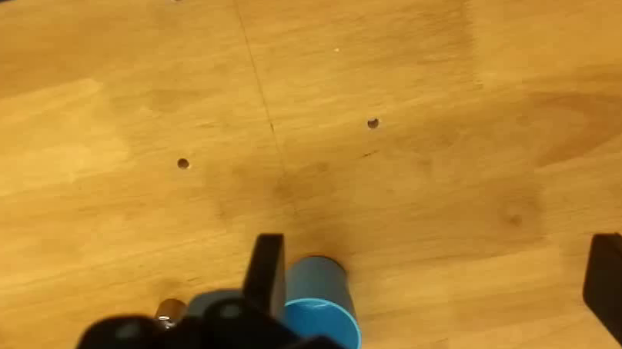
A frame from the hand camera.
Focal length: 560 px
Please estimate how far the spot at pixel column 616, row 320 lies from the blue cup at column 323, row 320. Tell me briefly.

Best guess: 36.4 cm.

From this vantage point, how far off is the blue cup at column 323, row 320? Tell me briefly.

Maybe 48.6 cm.

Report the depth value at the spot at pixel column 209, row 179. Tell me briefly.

It's about 47.2 cm away.

